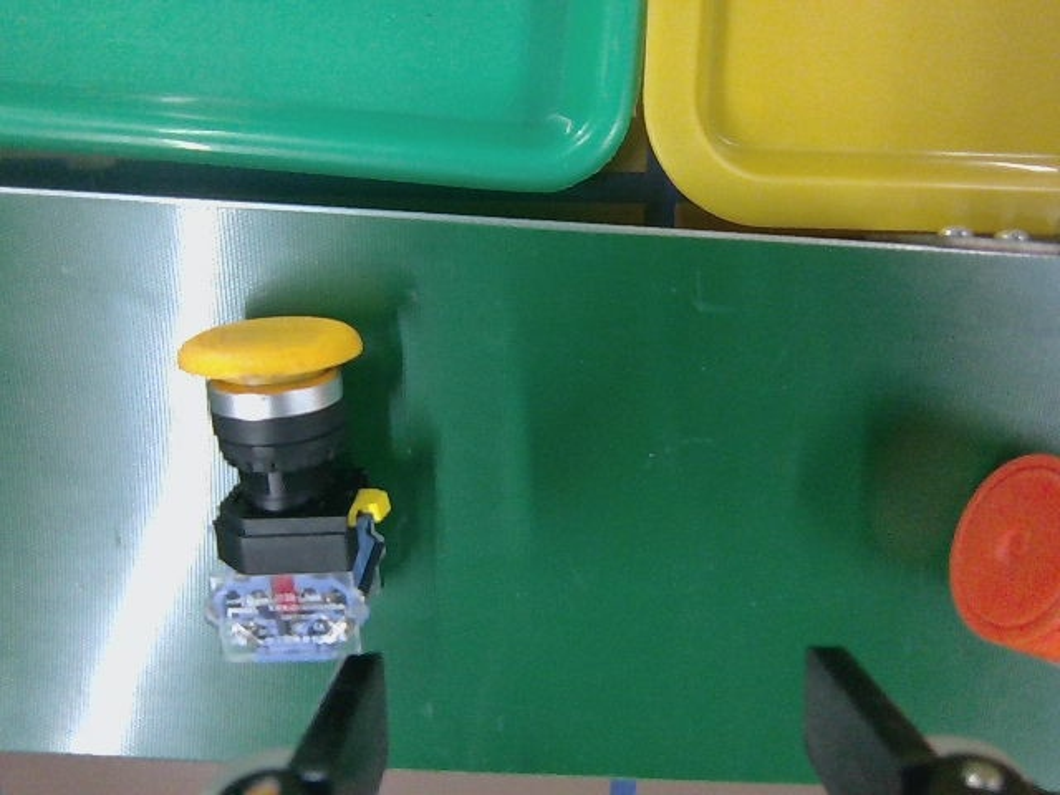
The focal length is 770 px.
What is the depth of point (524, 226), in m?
0.18
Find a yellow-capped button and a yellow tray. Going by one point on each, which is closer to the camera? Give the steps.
Yellow-capped button: at (267, 348), depth ~ 15.9 cm
Yellow tray: at (830, 115), depth ~ 24.1 cm
Depths: 15.9 < 24.1
Answer: yellow-capped button
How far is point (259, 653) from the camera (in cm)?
18.4
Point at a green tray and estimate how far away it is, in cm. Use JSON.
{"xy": [509, 95], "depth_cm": 23.8}
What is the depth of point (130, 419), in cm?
19.2
